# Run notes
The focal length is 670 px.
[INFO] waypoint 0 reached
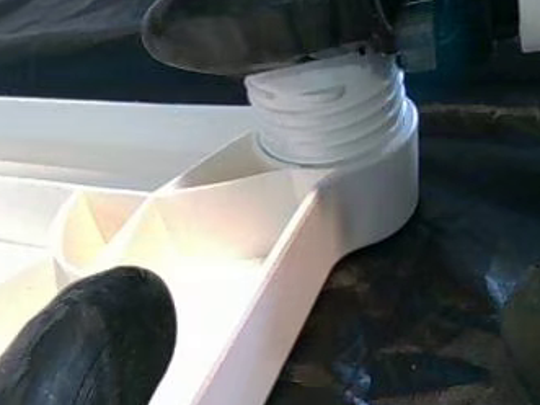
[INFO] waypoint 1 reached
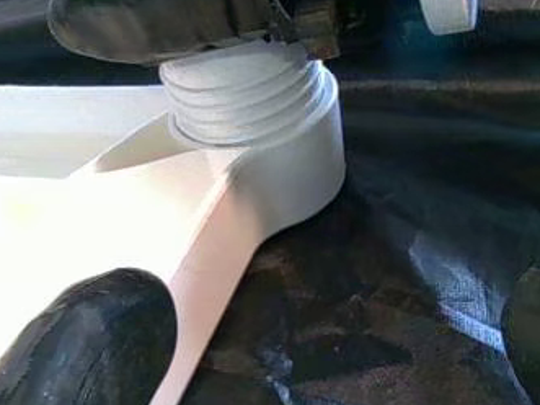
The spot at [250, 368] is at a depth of 0.172 m.
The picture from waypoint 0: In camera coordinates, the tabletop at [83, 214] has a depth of 0.213 m.
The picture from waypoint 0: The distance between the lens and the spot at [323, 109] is 0.188 m.
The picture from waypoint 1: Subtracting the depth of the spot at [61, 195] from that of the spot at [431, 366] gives -0.026 m.
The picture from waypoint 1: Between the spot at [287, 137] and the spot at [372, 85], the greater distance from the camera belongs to the spot at [372, 85].
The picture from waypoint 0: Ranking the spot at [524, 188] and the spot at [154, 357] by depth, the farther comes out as the spot at [524, 188].
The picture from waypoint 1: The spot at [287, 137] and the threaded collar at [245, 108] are 0.015 m apart.
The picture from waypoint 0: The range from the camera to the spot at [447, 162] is 0.244 m.
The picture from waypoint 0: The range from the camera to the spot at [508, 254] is 0.205 m.
